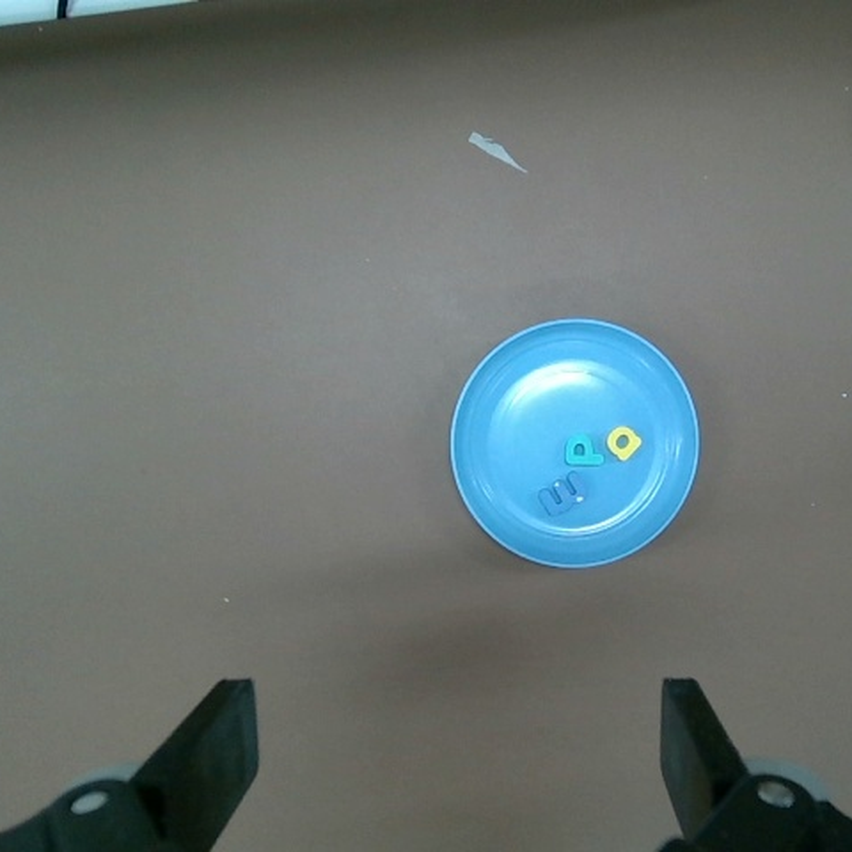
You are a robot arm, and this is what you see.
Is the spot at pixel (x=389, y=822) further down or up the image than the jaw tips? Down.
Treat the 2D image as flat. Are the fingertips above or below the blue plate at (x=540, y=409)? Below.
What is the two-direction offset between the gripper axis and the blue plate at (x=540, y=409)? 1.5 inches to the right and 1.9 inches up.
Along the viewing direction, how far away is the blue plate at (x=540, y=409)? 22.0 inches.
